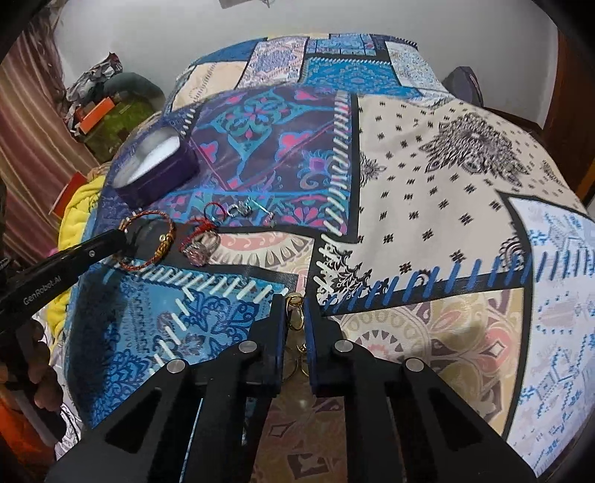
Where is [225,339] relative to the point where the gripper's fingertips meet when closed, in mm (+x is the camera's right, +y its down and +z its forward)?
(-38, 17, -8)

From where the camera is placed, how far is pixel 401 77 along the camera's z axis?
15.05 inches

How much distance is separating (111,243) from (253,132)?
169mm

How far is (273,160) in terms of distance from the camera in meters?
0.197

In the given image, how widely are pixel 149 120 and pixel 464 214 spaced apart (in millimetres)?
1267

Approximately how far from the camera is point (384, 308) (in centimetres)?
9.9

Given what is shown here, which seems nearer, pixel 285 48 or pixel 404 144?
pixel 404 144

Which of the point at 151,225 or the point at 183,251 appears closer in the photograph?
the point at 183,251

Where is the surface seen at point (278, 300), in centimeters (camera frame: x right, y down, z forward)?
(-0.6, 2.7, 11.1)

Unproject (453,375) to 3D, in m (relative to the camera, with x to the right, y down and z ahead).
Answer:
(0.065, 0.052, 0.063)

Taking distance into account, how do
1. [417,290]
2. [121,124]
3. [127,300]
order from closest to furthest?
1. [417,290]
2. [127,300]
3. [121,124]

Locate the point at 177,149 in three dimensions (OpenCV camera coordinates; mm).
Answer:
(-107, -91, 186)

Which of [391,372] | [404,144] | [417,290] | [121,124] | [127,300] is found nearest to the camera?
[391,372]

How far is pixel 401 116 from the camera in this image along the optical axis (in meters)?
0.179

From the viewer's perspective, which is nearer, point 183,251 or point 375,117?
point 183,251

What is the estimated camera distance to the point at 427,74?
378mm

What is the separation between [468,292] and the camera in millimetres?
73

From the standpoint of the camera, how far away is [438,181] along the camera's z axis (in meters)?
0.121

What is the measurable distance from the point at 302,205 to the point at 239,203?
0.054m

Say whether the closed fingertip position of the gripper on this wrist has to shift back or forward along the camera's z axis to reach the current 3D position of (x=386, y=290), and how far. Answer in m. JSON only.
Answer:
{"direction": "back", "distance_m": 0.027}

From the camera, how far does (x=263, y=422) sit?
89 millimetres

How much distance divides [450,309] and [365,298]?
0.044 m

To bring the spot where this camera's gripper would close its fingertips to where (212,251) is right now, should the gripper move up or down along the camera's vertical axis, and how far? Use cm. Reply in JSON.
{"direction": "up", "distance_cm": 3.2}

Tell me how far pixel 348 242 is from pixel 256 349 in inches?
3.78

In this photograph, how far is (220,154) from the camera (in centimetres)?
21.4

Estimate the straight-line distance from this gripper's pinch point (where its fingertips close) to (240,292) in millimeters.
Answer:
33

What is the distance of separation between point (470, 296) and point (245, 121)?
0.242 meters
